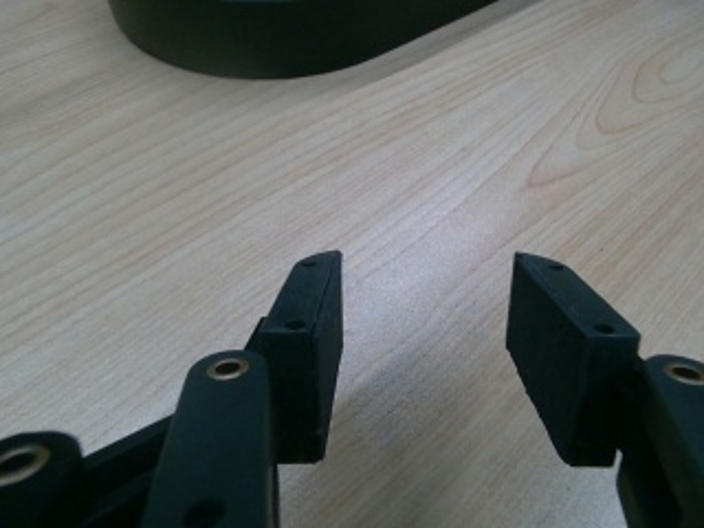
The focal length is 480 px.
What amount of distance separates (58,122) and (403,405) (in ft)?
0.534

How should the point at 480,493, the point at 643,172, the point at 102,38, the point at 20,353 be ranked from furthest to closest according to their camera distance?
the point at 102,38 > the point at 643,172 > the point at 20,353 > the point at 480,493

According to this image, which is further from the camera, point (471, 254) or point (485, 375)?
point (471, 254)

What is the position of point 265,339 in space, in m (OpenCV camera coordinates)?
(-0.013, 0.011, 0.073)

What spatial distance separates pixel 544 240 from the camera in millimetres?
148

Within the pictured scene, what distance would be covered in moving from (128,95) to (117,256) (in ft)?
0.263

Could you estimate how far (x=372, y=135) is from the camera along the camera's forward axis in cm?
17.8

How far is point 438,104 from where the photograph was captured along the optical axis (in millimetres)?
188

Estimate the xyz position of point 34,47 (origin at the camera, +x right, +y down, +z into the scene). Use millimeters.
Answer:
(-135, -93, 211)

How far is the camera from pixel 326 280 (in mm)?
89

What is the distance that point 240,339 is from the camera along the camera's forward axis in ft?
0.424

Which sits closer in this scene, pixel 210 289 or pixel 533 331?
pixel 533 331

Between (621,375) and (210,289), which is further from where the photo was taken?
(210,289)

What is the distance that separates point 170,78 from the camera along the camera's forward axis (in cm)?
19.9

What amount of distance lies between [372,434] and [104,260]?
0.094 metres

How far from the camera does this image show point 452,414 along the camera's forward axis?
0.117 meters

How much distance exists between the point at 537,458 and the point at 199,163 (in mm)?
139

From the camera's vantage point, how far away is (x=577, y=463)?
73mm

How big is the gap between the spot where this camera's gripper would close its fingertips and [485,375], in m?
0.030

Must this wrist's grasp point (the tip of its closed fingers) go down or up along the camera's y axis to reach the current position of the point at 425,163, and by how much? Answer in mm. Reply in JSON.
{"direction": "up", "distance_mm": 43}

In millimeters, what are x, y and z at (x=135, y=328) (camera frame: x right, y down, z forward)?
(-58, 17, 132)

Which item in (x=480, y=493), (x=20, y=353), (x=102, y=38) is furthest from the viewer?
(x=102, y=38)

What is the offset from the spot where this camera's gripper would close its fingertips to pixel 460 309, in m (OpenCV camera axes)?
(0.014, 0.005, 0.021)

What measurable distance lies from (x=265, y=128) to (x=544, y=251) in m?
0.109

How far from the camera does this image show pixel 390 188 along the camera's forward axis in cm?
16.1

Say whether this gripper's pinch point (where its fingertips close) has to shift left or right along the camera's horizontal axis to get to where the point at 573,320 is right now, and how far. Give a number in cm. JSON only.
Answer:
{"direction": "right", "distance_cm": 1.7}

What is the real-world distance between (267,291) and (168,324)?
28 mm
